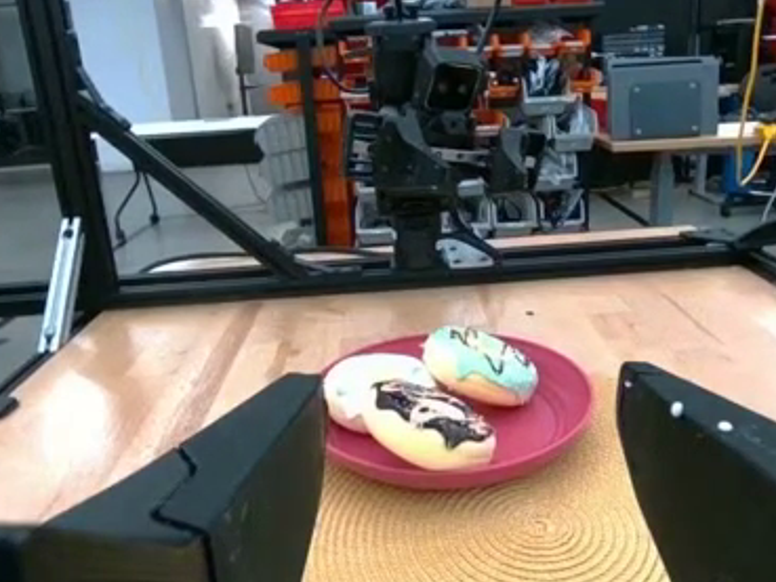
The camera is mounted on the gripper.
<question>left or right for the pink plate @ x=552, y=425</question>
<answer>Right</answer>
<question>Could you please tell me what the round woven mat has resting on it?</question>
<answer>A reddish-pink plate</answer>
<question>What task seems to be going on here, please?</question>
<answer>A robot gripper seems to be reaching toward toy-like donuts, perhaps to pick one up or place one.</answer>
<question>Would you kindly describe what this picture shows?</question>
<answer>Between two dark gripper fingers, three decorated donut-like items sit on a reddish-pink plate on a woven mat atop a wooden table, with a black frame, another robot arm and workshop shelves behind.</answer>
<question>Point the gripper at the pink plate @ x=552, y=425: going by the camera picture, up or down?</question>
<answer>Down</answer>
